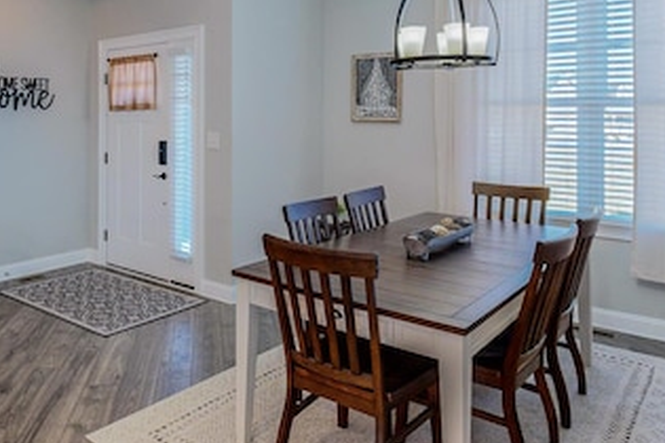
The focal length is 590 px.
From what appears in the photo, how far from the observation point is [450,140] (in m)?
4.48

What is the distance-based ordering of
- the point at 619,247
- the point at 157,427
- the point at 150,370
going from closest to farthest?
the point at 157,427 → the point at 150,370 → the point at 619,247

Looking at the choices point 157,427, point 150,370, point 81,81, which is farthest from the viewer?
point 81,81

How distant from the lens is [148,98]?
4.64 metres

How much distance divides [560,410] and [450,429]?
3.66 ft

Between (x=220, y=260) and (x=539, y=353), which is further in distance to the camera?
(x=220, y=260)

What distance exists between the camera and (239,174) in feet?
14.1

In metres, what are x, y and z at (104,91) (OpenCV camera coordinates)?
(-2.05, -1.16, 4.95)

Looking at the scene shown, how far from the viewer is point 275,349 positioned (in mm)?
3671

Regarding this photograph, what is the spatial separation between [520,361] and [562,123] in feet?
7.72

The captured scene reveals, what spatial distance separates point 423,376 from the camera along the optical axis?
2242 millimetres

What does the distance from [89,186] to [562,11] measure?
4.04 m

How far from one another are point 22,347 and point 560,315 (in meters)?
2.86

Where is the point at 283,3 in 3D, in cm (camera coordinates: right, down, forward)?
(-40, -174, 455)

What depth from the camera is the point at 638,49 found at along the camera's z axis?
3885 mm

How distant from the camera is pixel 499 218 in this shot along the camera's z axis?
3.95m

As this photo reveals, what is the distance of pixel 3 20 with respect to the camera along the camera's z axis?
428 centimetres

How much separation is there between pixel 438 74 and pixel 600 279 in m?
1.74

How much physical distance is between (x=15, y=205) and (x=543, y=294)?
4.12 meters

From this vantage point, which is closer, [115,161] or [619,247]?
[619,247]

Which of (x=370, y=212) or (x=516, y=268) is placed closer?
(x=516, y=268)

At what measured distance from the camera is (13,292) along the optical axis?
4.28 m

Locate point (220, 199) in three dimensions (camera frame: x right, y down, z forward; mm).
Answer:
(-849, -170, 4317)
